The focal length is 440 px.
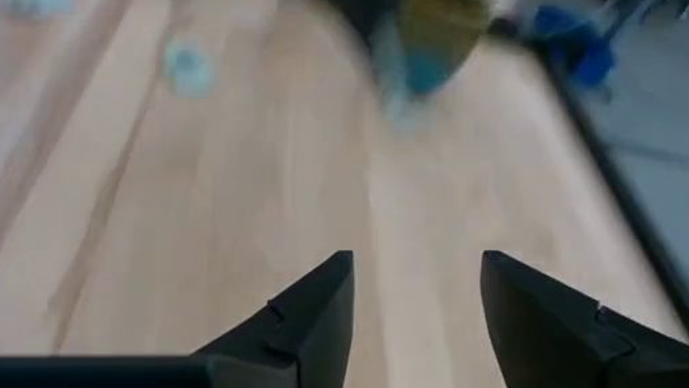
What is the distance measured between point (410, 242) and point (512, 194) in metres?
0.152

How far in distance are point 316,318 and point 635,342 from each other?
0.154ft

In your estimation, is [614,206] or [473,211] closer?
[473,211]

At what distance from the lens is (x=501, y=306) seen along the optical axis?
0.089 meters

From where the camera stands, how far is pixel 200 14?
18.99 inches

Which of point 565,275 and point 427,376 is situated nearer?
point 427,376

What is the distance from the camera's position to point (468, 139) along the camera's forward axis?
0.484 m

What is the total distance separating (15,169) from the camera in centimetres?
30.3

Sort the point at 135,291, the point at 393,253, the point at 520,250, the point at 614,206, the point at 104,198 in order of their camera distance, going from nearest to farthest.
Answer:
the point at 135,291 < the point at 104,198 < the point at 393,253 < the point at 520,250 < the point at 614,206

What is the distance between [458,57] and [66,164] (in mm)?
354

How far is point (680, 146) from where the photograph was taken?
9.263ft

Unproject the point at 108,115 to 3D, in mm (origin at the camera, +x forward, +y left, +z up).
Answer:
(356, 186, 62)

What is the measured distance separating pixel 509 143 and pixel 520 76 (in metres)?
0.183

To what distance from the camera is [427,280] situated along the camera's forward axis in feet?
1.132

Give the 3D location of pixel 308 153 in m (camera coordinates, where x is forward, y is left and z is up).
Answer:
(0.395, 0.031, 0.036)

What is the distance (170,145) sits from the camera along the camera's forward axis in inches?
13.97

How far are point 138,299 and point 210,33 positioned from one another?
0.303 metres

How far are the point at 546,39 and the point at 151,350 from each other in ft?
2.348

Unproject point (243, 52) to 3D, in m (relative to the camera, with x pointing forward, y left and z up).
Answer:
(0.463, 0.104, 0.148)

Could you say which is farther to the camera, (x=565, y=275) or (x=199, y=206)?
(x=565, y=275)

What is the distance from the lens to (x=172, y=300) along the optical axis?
10.93 inches

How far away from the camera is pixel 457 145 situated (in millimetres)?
472

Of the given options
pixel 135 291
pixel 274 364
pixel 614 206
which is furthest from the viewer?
pixel 614 206
